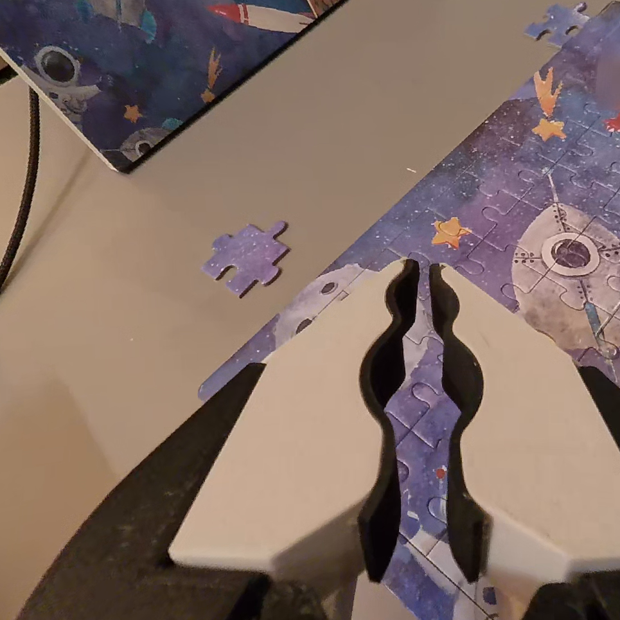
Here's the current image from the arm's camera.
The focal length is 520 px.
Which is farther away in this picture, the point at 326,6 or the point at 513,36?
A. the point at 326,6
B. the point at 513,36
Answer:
A
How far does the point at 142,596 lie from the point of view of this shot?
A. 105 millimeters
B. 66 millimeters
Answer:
B
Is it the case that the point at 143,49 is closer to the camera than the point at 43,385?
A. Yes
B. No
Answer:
B
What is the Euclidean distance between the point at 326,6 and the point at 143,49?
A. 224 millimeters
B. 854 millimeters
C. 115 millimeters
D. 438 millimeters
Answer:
C
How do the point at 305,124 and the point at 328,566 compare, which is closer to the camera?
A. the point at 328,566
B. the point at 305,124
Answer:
A
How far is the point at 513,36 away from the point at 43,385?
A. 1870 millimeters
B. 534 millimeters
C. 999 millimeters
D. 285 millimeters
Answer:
D
